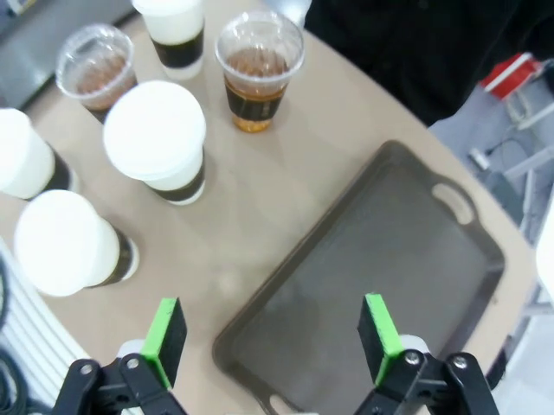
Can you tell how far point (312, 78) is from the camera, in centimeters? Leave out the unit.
45.9
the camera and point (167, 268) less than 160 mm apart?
no
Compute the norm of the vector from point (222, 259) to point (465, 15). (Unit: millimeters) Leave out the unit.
466
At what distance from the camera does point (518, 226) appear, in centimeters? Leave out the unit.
109.0
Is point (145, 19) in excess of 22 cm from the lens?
yes
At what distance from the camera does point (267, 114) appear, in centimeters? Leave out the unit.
36.8
